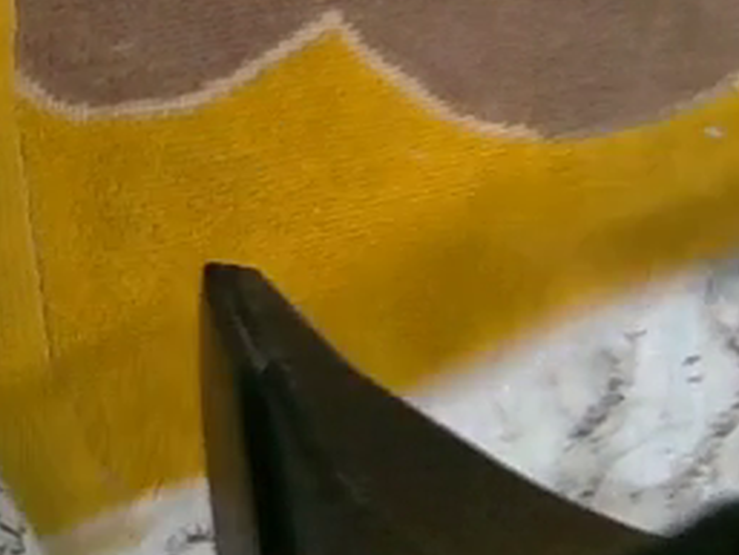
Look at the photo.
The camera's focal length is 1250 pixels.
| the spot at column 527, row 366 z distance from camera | 262 mm |
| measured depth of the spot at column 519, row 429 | 264 mm |
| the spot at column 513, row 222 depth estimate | 241 mm |
